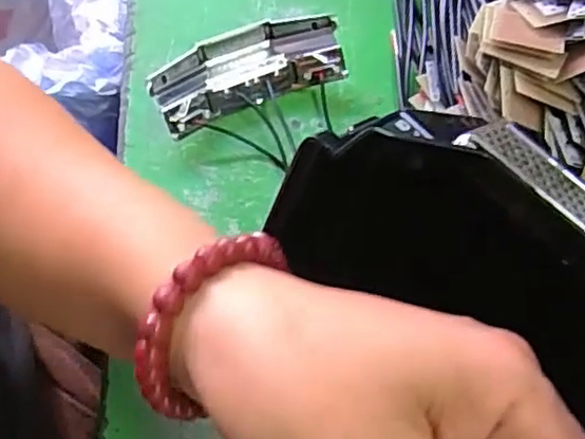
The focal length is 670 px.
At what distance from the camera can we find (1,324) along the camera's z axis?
349 millimetres

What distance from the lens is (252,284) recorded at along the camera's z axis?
0.578 feet

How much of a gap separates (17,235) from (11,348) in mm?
157

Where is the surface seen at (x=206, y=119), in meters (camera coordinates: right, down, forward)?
(-0.043, -0.050, 0.332)

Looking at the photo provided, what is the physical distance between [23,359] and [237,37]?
0.199 metres

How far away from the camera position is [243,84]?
338 millimetres

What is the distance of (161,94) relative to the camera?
1.061ft

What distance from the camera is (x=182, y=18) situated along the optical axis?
37.1 centimetres

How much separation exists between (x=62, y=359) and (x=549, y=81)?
11.02 inches

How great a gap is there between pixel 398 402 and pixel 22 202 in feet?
0.446

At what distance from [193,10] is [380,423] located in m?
0.289

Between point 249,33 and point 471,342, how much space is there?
0.745 ft

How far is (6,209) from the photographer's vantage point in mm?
218

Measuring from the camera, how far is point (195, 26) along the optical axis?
1.220 ft

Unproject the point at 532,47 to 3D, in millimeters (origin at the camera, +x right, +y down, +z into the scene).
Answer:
(107, -77, 292)

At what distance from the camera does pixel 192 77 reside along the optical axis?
0.334m

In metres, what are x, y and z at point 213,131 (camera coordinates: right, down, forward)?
(-0.039, -0.044, 0.328)

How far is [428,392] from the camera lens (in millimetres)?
154
